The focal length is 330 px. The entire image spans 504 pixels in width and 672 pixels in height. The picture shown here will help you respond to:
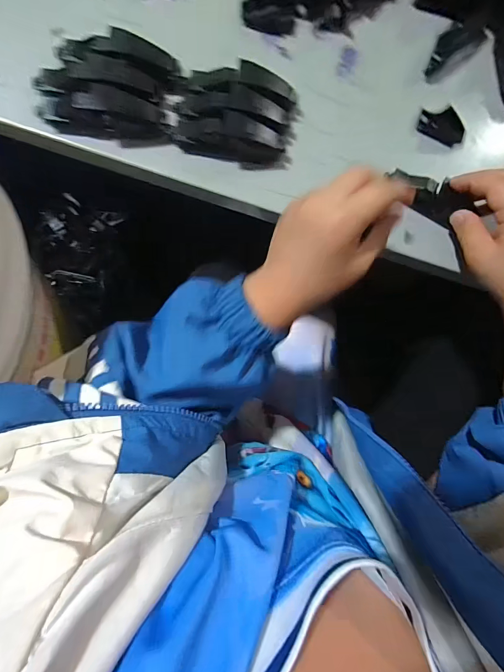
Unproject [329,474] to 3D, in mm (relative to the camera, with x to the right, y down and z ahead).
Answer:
(54, 98, 236)

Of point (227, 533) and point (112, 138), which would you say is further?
point (112, 138)

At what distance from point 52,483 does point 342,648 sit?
0.125m

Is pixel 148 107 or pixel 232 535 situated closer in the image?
pixel 232 535

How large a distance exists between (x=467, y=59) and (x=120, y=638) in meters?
0.442

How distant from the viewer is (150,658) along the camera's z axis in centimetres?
9.9

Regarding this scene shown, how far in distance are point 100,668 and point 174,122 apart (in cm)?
27.6

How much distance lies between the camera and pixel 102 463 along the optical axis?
0.144 metres

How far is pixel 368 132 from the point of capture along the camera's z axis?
0.263m

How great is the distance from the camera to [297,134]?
253 millimetres

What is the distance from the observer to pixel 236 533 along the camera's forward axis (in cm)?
14.3

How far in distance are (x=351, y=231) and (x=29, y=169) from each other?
613 mm

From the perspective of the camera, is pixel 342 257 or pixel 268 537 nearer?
pixel 268 537

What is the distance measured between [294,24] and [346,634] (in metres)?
0.385

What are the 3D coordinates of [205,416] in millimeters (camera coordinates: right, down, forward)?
(-31, 54, 223)

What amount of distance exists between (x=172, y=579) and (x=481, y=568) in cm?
13.8

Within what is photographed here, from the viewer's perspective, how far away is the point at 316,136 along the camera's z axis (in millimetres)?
256

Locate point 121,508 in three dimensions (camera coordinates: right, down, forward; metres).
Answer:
(-0.054, 0.071, 0.137)

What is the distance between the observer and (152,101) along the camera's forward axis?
224 millimetres

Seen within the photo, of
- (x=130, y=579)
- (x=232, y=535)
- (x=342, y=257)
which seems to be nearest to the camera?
(x=130, y=579)

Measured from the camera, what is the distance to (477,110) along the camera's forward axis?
284mm

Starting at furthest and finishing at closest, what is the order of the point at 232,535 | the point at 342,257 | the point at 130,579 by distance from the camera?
1. the point at 342,257
2. the point at 232,535
3. the point at 130,579

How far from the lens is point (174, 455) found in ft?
0.581
